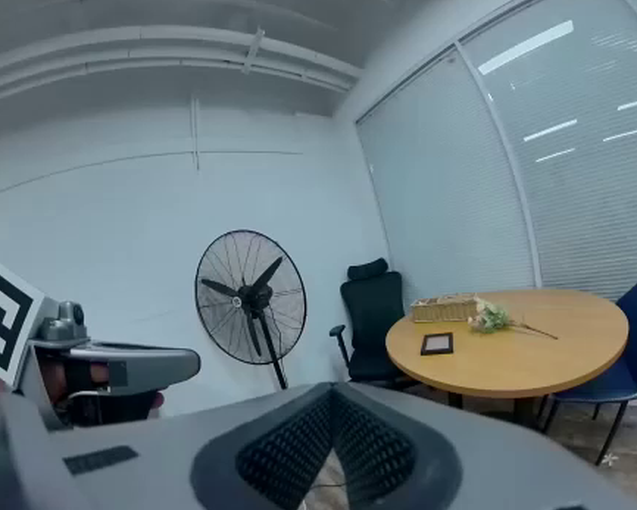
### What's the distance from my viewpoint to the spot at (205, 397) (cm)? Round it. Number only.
119

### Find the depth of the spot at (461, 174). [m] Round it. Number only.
1.18

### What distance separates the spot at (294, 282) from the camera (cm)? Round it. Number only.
107

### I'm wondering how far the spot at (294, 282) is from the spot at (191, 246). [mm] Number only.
775

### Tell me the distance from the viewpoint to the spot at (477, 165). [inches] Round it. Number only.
43

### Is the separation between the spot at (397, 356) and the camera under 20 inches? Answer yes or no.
No

